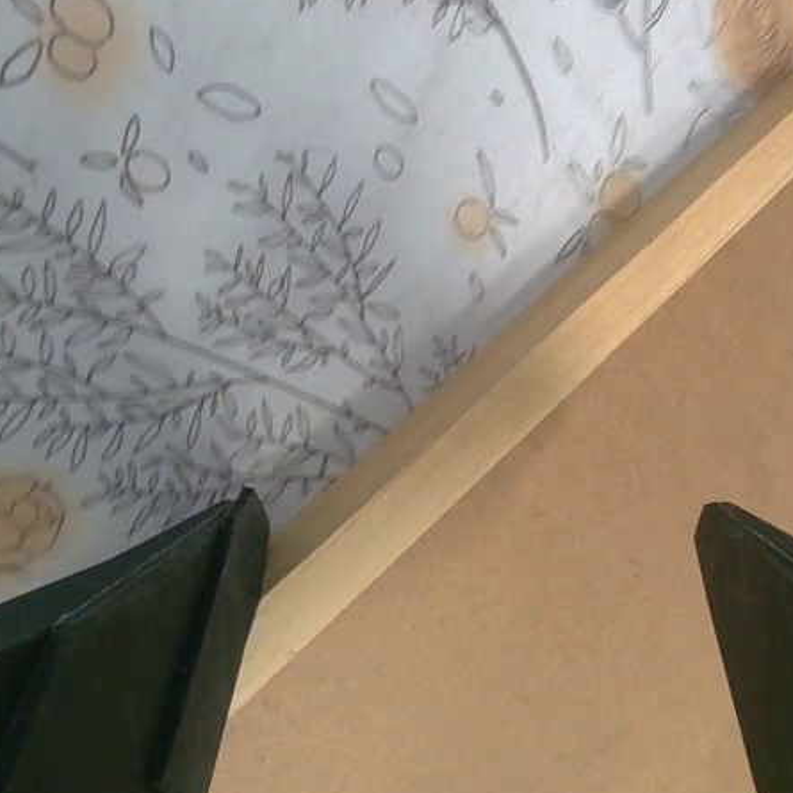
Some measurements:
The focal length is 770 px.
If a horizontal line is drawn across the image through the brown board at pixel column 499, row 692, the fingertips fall above it.
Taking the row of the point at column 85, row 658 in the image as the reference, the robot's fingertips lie above it.
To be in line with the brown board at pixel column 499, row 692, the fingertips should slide 0.5 cm right.
